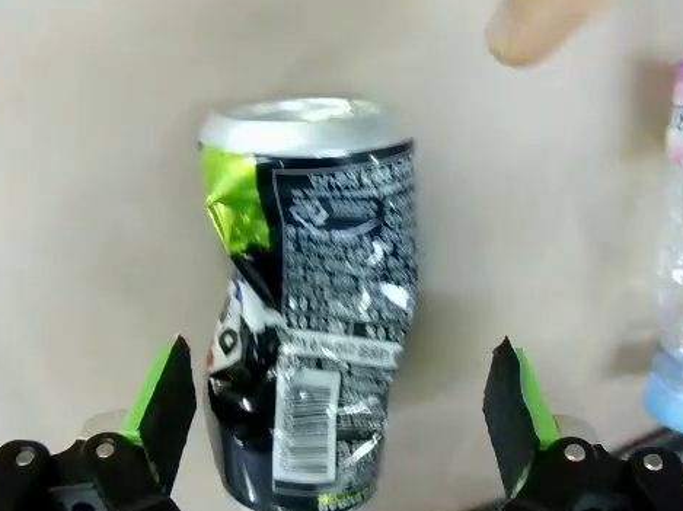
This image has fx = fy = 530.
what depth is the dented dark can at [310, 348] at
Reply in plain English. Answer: The depth is 12.4 centimetres.
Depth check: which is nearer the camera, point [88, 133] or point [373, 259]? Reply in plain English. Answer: Point [373, 259] is nearer the lens.
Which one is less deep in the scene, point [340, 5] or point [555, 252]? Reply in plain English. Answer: Point [340, 5].
